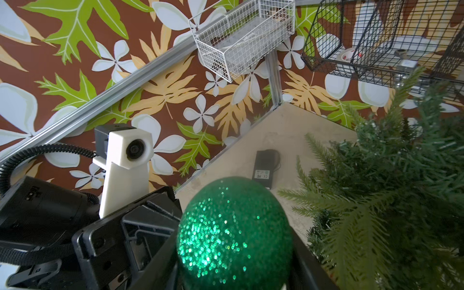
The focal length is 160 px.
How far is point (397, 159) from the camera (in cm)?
16.4
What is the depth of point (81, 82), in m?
0.404
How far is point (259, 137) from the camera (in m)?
0.713
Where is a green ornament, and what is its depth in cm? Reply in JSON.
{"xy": [234, 236], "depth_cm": 6.5}
